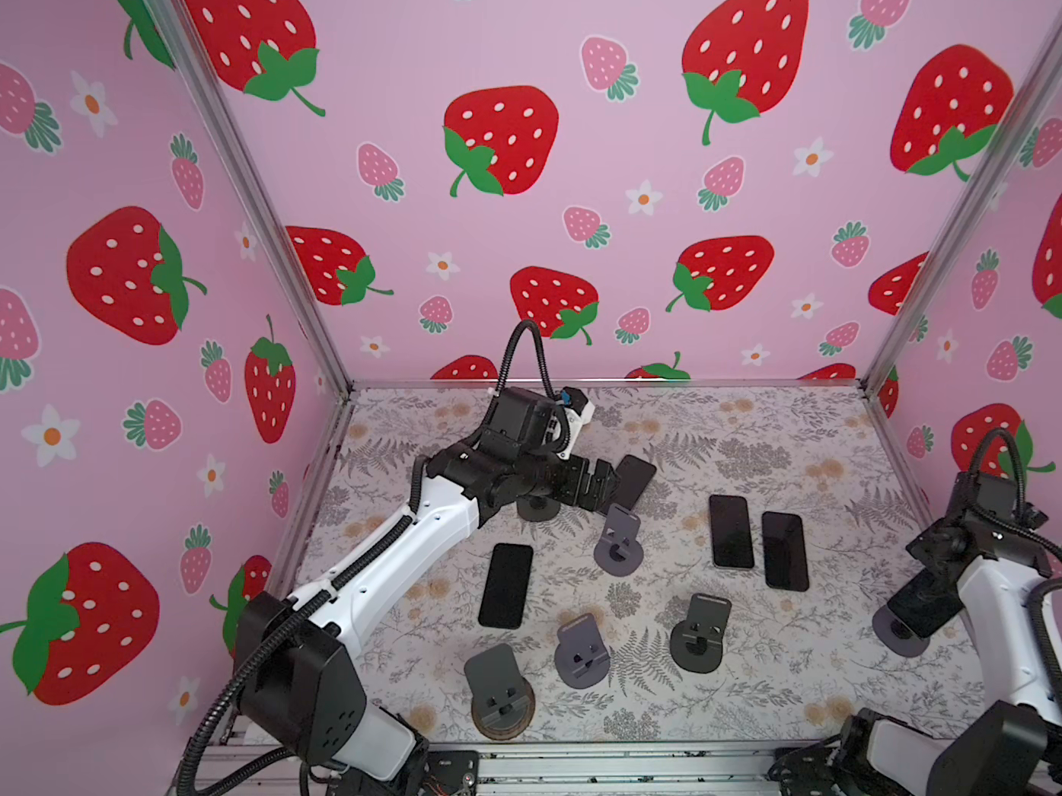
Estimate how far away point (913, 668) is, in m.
0.852
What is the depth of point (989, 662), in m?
0.488
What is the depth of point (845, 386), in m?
1.273
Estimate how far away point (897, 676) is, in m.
0.844
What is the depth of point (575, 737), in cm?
79.2
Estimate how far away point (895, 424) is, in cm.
121.6
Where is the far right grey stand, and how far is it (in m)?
(886, 624), 0.899 m
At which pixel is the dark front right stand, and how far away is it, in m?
(697, 642), 0.825 m
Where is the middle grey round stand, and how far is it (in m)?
(620, 551), 0.916 m
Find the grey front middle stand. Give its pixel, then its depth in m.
(582, 659), 0.803 m
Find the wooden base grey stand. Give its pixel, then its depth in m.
(503, 701), 0.760 m
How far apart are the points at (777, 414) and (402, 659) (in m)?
0.865
